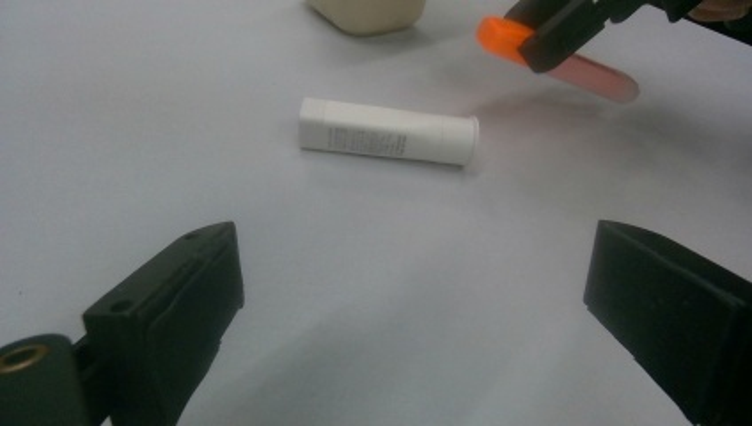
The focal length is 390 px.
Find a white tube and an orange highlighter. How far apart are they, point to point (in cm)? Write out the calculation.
White tube: pixel (343, 128), depth ≈ 18.7 cm
Orange highlighter: pixel (502, 34), depth ≈ 20.4 cm
Offset across the image ≈ 10.0 cm
Depth offset = 20.4 − 18.7 = 1.7 cm
Straight-line distance = √(offset across the image² + depth offset²) = √(10.0² + 1.7²) = 10.1 cm
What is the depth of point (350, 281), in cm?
15.2
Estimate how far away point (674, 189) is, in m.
0.231
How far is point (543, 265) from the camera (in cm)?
17.4
